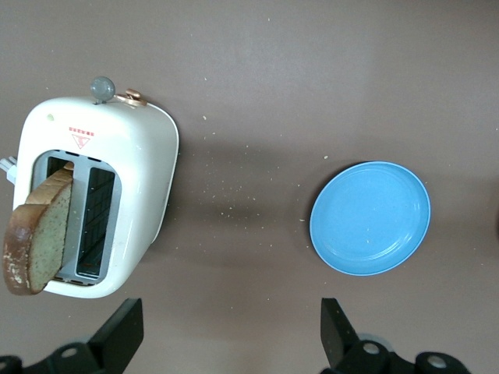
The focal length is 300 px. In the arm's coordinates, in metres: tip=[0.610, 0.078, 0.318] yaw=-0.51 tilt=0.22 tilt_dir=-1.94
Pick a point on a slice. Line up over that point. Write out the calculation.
Slice: pixel (35, 234)
Where the gripper would land: (238, 166)
Offset right in the picture ≈ -0.172 m
Offset up in the picture ≈ -0.002 m
Picture right, in the arm's axes = (cos(yaw), sin(yaw)) = (cos(-0.51), sin(-0.51)) = (0.873, -0.488)
Picture up, in the arm's axes = (-sin(yaw), cos(yaw)) = (0.488, 0.873)
Move = offset right * picture right + offset up * picture up = -0.172 * (0.873, -0.488) + (-0.002) * (0.488, 0.873) = (-0.151, 0.082) m
New position = tip + move = (0.610, 0.078) + (-0.151, 0.082) = (0.459, 0.160) m
Distance to move = sqrt((-0.151)^2 + 0.082^2) = 0.172 m
Lined up before moving (within 0.02 m)? 0.172 >= 0.02, so no
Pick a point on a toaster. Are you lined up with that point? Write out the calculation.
Toaster: pixel (118, 139)
Where the gripper would land: (238, 166)
Offset right in the picture ≈ -0.114 m
Offset up in the picture ≈ 0.068 m
Picture right, in the arm's axes = (cos(yaw), sin(yaw)) = (cos(-0.51), sin(-0.51)) = (0.873, -0.488)
Picture up, in the arm's axes = (-sin(yaw), cos(yaw)) = (0.488, 0.873)
Move = offset right * picture right + offset up * picture up = -0.114 * (0.873, -0.488) + 0.068 * (0.488, 0.873) = (-0.066, 0.115) m
New position = tip + move = (0.610, 0.078) + (-0.066, 0.115) = (0.544, 0.193) m
Distance to move = sqrt((-0.066)^2 + 0.115^2) = 0.133 m
Lined up (within 0.02 m)? 0.133 >= 0.02, so no
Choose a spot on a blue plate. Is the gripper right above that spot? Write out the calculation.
Blue plate: pixel (369, 220)
Where the gripper would land: (238, 166)
Offset right in the picture ≈ 0.218 m
Offset up in the picture ≈ -0.097 m
Picture right, in the arm's axes = (cos(yaw), sin(yaw)) = (cos(-0.51), sin(-0.51)) = (0.873, -0.488)
Picture up, in the arm's axes = (-sin(yaw), cos(yaw)) = (0.488, 0.873)
Move = offset right * picture right + offset up * picture up = 0.218 * (0.873, -0.488) + (-0.097) * (0.488, 0.873) = (0.143, -0.191) m
New position = tip + move = (0.610, 0.078) + (0.143, -0.191) = (0.753, -0.113) m
Distance to move = sqrt(0.143^2 + (-0.191)^2) = 0.239 m
Lined up (within 0.02 m)? 0.239 >= 0.02, so no
